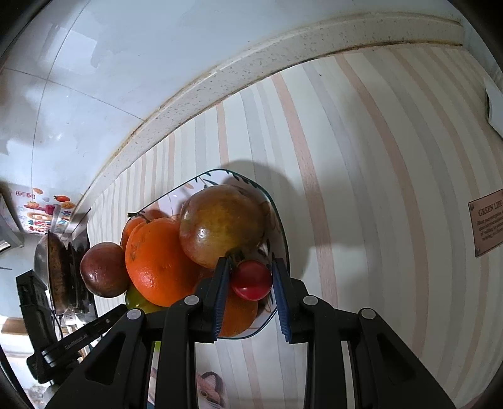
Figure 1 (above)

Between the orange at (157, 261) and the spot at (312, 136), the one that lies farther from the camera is the spot at (312, 136).
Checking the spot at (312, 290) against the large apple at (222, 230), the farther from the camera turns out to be the spot at (312, 290).
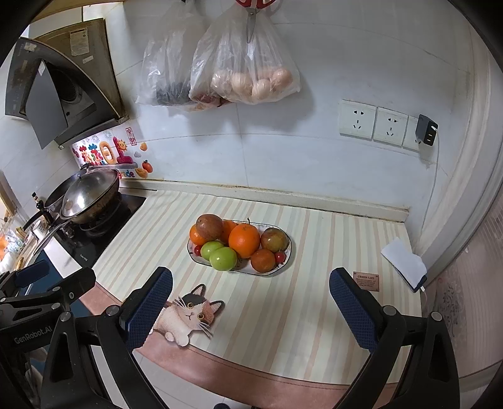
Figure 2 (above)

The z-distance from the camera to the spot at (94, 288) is 44.1 cm.
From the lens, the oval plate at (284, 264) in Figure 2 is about 44.1 cm away.
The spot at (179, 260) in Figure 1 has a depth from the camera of 14.5 cm.
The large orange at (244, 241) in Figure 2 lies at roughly 44.7 cm from the camera.
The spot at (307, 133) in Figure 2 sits 45.5 cm from the camera.
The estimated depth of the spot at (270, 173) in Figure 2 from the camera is 58.4 cm.
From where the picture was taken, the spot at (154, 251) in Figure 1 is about 13.9 cm away.
